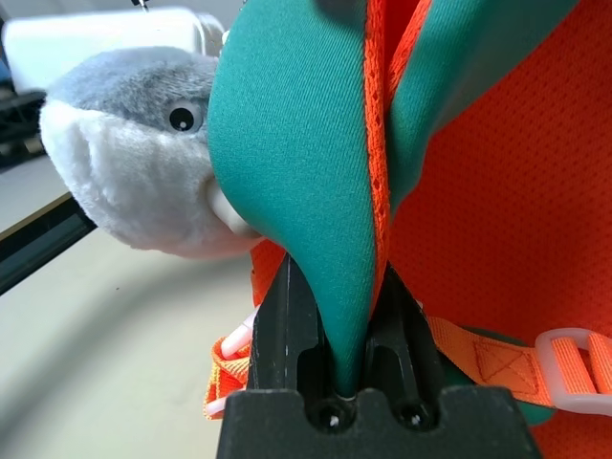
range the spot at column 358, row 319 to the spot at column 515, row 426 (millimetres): 32
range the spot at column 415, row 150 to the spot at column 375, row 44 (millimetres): 22
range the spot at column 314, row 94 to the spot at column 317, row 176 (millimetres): 16
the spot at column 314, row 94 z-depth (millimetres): 73
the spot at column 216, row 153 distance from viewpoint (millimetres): 85
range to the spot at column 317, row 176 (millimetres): 74
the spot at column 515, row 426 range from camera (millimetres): 59
